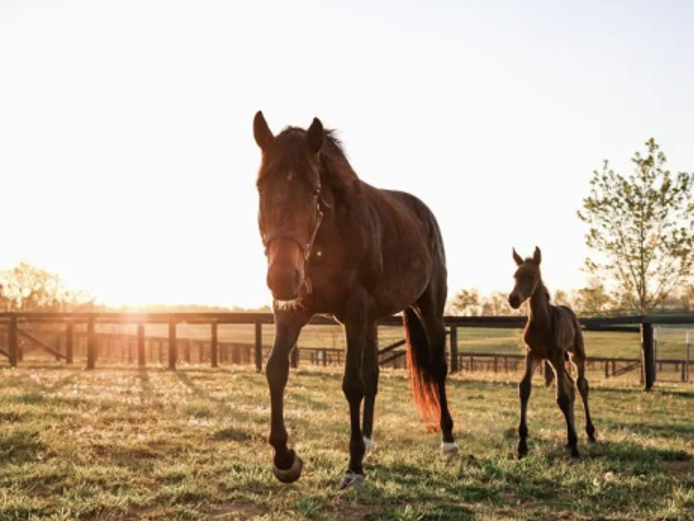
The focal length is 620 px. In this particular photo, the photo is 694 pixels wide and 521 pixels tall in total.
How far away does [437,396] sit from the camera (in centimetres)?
725

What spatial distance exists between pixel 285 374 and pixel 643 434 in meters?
6.05

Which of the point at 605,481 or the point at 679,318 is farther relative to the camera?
the point at 679,318

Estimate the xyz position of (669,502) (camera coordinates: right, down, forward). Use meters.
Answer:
(2.55, 1.91, 4.98)

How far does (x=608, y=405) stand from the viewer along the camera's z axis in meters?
12.2

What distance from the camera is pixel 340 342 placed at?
55.6 meters

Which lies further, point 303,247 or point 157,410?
point 157,410

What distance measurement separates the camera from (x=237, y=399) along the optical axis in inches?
452

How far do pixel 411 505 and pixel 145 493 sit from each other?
2.14 meters

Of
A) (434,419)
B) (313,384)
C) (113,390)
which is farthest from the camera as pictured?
(313,384)

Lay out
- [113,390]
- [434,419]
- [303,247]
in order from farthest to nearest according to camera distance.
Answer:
[113,390]
[434,419]
[303,247]

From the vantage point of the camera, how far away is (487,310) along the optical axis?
63.2m

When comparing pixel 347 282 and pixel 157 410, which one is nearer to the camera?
pixel 347 282

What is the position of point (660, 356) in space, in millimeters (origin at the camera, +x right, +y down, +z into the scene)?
(29176, 8886, 58149)

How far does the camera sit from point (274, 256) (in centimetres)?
402

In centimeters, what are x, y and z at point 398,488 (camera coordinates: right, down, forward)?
(42, 187, 512)

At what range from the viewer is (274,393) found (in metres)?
4.67

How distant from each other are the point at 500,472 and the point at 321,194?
325 cm

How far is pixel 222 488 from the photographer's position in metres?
5.20

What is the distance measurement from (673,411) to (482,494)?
25.9ft

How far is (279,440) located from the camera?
452 cm

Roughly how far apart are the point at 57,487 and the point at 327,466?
239 cm

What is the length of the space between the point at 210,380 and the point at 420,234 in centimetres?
1008
